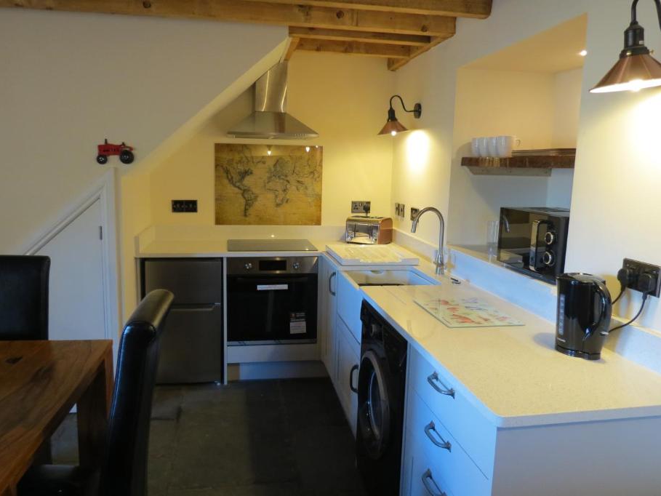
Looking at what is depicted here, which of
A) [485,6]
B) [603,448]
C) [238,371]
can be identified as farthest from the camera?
[238,371]

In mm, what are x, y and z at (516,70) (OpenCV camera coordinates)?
(1024, -974, 2851)

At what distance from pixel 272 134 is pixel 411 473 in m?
2.27

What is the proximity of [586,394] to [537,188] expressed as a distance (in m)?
1.80

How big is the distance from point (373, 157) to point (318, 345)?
1.50m

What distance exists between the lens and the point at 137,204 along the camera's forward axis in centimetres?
325

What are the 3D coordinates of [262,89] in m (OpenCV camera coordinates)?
(-0.46, -1.07, 3.48)

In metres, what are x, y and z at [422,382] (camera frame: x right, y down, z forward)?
(0.31, 0.46, 1.77)

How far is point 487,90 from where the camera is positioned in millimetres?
2849

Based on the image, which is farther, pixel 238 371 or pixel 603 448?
pixel 238 371

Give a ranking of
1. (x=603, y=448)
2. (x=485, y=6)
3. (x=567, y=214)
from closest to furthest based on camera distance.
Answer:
(x=603, y=448) → (x=567, y=214) → (x=485, y=6)

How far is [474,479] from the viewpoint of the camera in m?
1.39

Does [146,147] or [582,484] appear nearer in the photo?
[582,484]

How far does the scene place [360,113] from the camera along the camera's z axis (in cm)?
388

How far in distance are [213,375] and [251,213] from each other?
1206 millimetres

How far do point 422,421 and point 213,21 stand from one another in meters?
2.28

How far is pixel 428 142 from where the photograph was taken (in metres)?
3.22

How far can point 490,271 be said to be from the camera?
96.9 inches

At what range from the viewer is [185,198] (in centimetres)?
372

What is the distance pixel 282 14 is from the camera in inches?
107

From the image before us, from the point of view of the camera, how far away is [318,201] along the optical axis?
393cm

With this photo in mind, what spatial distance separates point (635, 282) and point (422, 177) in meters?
1.85

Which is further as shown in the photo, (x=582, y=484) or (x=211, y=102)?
(x=211, y=102)
